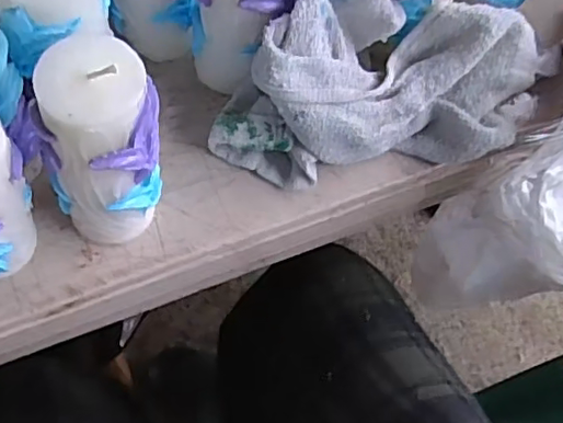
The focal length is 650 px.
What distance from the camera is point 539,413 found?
0.70 metres

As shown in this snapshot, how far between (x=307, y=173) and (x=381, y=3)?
0.10 metres

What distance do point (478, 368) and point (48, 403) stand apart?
2.674ft

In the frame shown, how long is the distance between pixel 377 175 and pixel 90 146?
0.588 ft

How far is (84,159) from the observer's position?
10.65 inches

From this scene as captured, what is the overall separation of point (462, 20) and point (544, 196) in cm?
14.5

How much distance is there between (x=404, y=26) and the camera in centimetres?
37.9

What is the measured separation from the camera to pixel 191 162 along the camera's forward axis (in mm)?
374

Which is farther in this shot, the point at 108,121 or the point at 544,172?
the point at 544,172

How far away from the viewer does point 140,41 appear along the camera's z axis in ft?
1.28

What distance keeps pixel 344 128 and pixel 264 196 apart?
5.9cm

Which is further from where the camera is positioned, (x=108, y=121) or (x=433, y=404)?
(x=433, y=404)

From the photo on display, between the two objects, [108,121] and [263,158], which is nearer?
[108,121]

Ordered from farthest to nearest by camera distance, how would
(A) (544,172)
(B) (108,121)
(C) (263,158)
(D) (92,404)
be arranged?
(D) (92,404)
(A) (544,172)
(C) (263,158)
(B) (108,121)

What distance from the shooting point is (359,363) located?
47.6cm

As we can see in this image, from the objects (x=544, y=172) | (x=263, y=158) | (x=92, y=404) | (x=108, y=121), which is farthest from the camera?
(x=92, y=404)

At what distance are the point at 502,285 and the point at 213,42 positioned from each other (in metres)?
0.34

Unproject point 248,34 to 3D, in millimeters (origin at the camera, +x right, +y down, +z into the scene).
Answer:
(-18, -92, 342)

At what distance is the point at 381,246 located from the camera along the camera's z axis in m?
1.20

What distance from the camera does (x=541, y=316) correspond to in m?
1.16

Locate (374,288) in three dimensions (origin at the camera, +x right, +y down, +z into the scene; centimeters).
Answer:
(7.4, 6.4, 53.7)

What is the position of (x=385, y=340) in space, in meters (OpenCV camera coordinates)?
(0.077, 0.098, 0.496)

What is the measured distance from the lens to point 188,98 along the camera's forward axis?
0.39 meters
